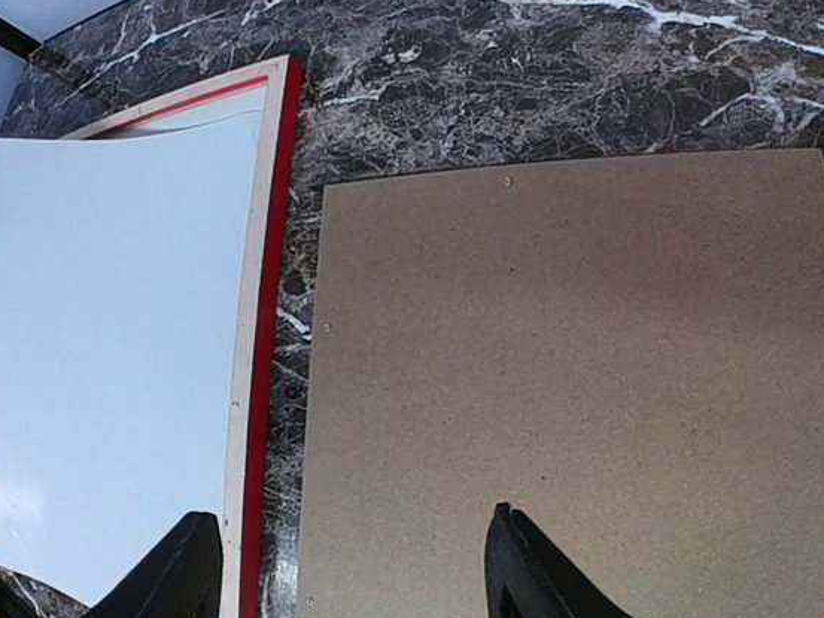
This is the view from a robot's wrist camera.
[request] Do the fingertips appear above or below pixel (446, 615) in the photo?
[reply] above
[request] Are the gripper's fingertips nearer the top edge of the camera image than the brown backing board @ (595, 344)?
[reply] no
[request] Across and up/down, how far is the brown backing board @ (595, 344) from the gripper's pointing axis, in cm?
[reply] 12.0 cm right, 4.3 cm down
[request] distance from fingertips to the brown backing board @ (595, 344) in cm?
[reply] 18.6 cm
